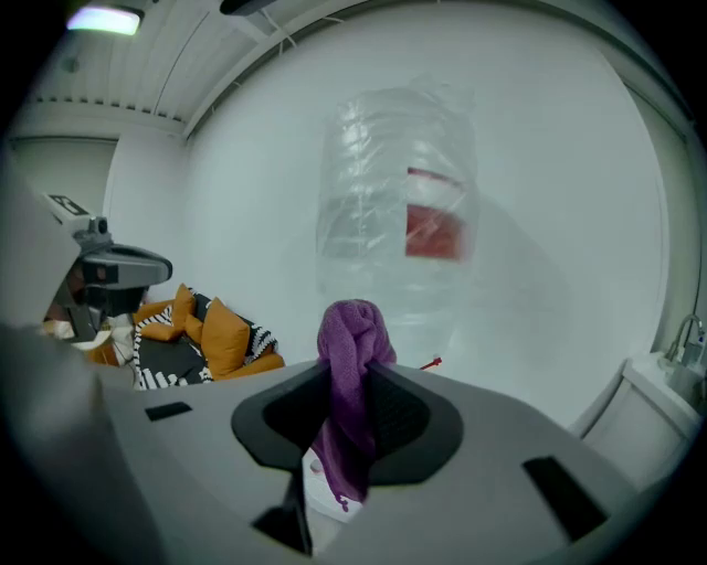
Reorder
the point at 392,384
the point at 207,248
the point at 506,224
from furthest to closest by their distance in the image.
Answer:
the point at 207,248, the point at 506,224, the point at 392,384

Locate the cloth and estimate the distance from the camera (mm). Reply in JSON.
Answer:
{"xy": [354, 343], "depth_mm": 101}

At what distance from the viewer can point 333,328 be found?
4.09 inches

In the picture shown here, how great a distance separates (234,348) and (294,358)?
11.76 inches

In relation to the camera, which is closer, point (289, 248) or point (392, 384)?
point (392, 384)

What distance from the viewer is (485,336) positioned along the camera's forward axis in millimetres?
418

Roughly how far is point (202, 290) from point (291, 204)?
127.0cm

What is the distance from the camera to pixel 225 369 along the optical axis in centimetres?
63.7

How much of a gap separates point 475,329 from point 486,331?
3.6 cm

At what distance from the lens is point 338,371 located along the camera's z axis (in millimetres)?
95

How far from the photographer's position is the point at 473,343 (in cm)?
43.3

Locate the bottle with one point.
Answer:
[403,211]

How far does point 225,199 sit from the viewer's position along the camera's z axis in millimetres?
886

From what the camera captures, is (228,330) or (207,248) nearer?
(228,330)

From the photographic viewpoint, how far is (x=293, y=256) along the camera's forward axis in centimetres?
69.0

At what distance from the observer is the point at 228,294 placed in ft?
3.175

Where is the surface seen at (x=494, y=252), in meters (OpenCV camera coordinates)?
(0.401, -0.087, 0.396)

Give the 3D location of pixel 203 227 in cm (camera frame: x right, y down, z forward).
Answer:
(-125.6, -45.0, 106.0)

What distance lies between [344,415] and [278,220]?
2.601 feet
